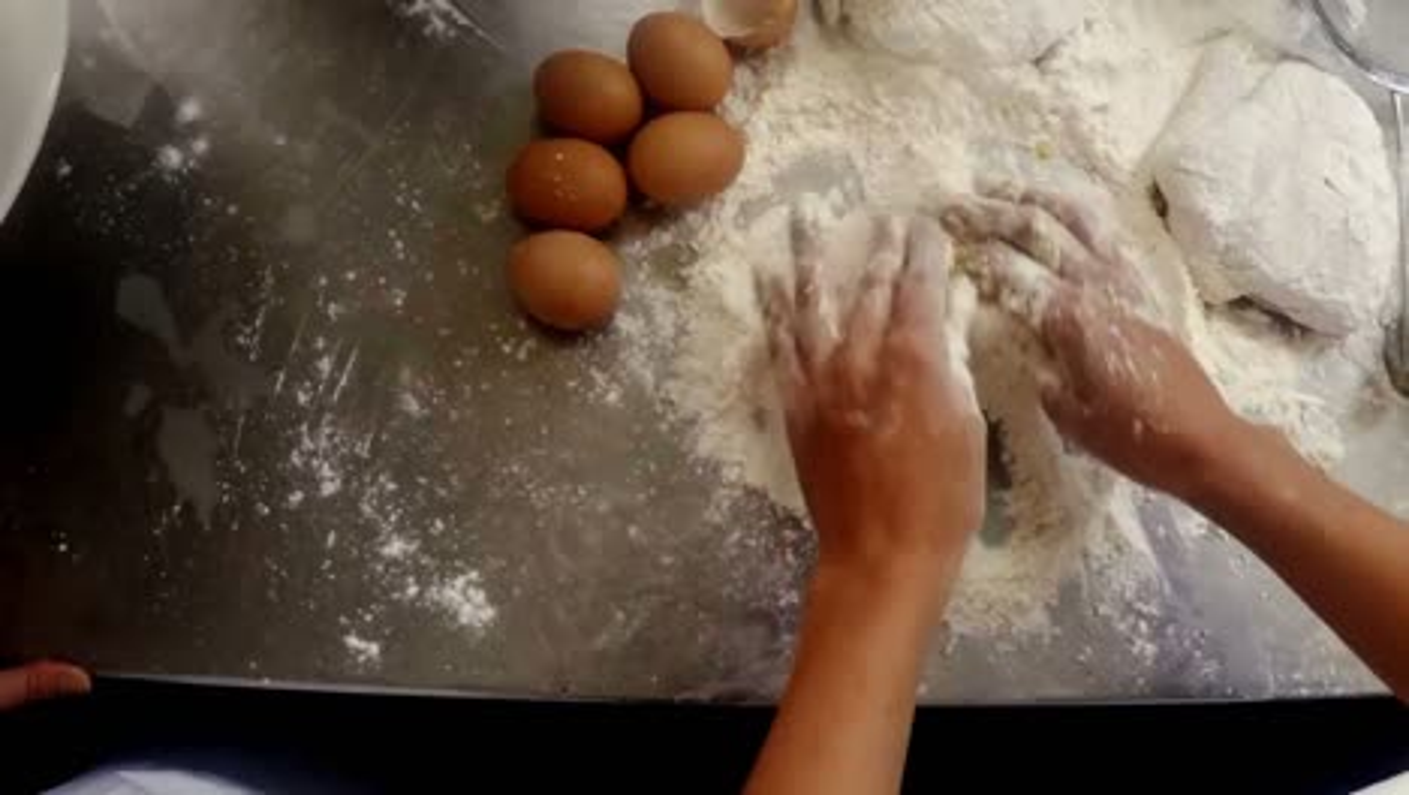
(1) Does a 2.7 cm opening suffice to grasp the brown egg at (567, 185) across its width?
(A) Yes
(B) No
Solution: B
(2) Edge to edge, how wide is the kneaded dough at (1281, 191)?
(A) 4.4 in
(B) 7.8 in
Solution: A
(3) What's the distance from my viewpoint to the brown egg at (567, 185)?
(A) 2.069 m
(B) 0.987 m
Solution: B
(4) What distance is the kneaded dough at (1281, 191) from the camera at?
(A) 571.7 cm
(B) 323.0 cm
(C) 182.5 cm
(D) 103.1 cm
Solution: D
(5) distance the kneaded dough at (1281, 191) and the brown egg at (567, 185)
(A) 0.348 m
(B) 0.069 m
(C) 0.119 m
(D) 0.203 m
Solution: A
